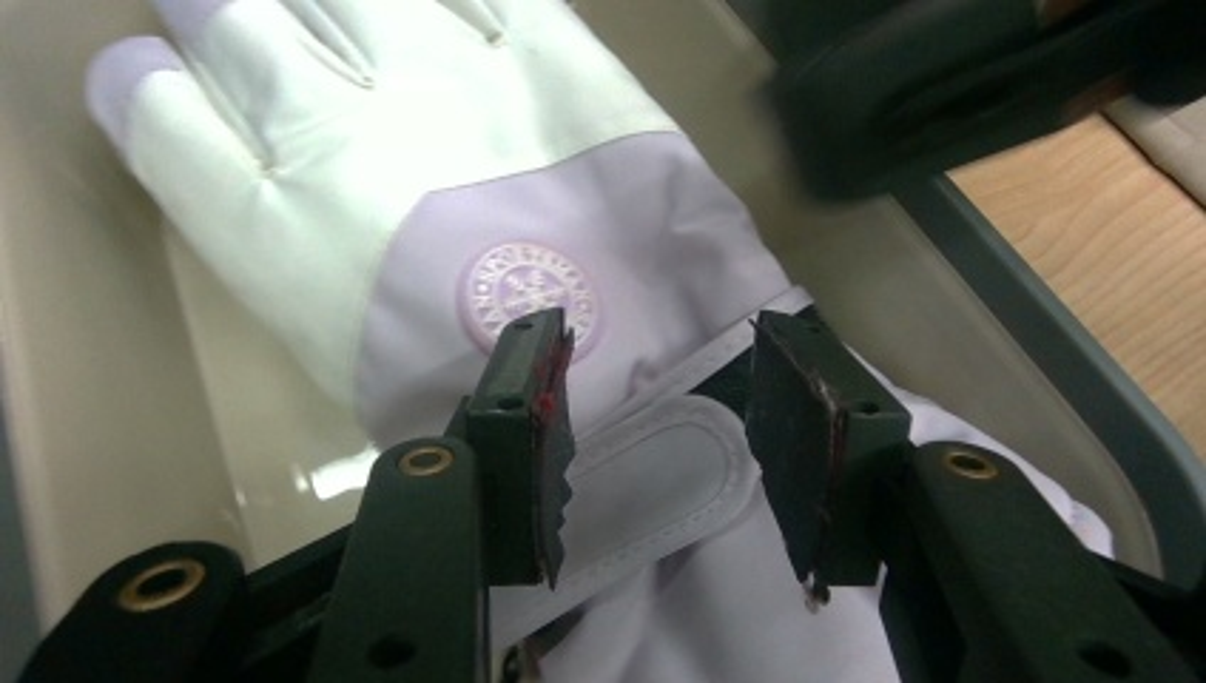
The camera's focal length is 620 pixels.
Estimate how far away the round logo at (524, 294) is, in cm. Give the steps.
Real size ≈ 2.4 cm
Endpoints: (464, 296), (592, 293)
Size in pixels = √((592 - 464)² + (296 - 293)²) = 128 px
Distance = focal length · real size / size in pixels = 620 · 2.4 / 128 = 11.6 cm
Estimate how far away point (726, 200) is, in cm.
12.5
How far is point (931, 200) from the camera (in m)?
0.145
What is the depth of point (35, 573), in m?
0.098
